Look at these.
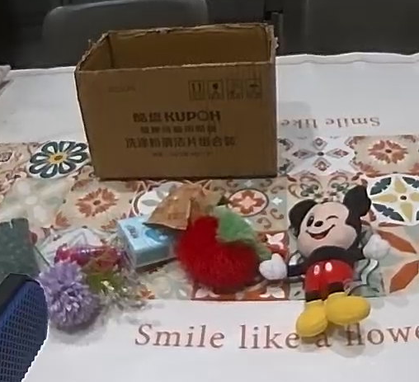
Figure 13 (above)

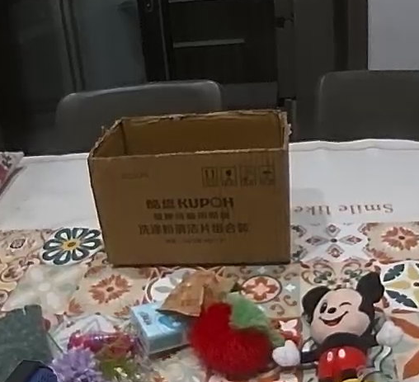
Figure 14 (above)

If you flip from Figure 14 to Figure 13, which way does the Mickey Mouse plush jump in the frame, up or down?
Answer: up
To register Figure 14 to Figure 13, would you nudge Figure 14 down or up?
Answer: up
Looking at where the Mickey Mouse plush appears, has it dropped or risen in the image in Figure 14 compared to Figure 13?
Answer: dropped
